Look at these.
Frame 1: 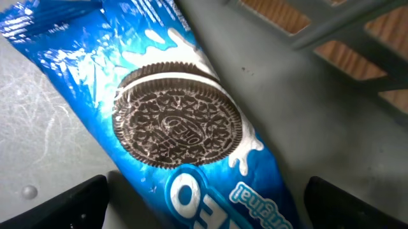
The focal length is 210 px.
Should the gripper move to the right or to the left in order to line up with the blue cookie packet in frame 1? left
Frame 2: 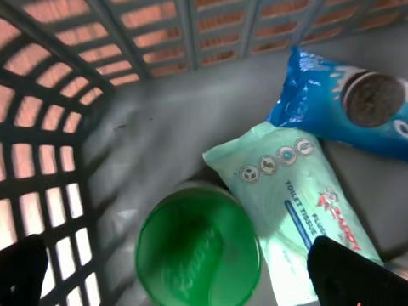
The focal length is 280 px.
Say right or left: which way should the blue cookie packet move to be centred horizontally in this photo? left
